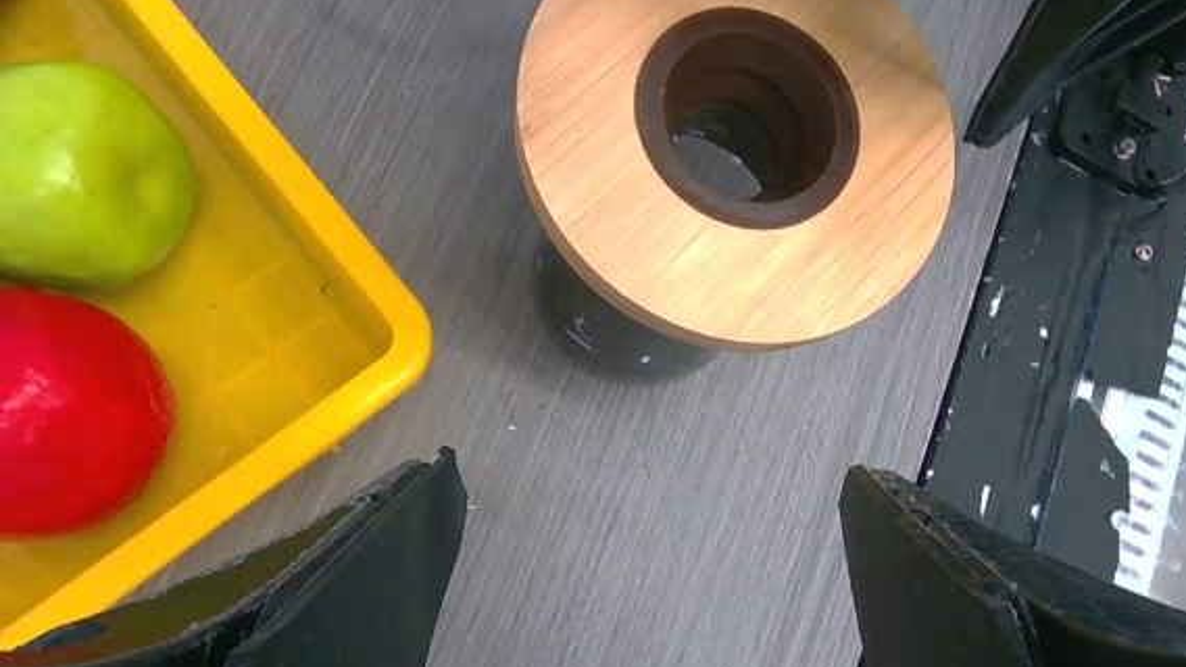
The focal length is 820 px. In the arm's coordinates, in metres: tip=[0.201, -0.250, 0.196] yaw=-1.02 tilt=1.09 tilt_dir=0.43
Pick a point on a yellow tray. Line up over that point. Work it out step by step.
Yellow tray: pixel (280, 322)
Going straight down, the gripper lands at: (553, 520)
Offset right in the picture ≈ -0.104 m
Offset up in the picture ≈ 0.073 m
Picture right, in the arm's axes = (cos(yaw), sin(yaw)) = (cos(-1.02), sin(-1.02)) = (0.523, -0.852)
Picture up, in the arm's axes = (-sin(yaw), cos(yaw)) = (0.852, 0.523)
Move = offset right · picture right + offset up · picture up = -0.104 · (0.523, -0.852) + 0.073 · (0.852, 0.523) = (0.008, 0.127) m
New position = tip + move = (0.201, -0.250) + (0.008, 0.127) = (0.209, -0.123) m
Length of the move = √(0.008² + 0.127²) = 0.127 m
Lined up before the move (within 0.02 m)? 0.127 ≥ 0.02, so no
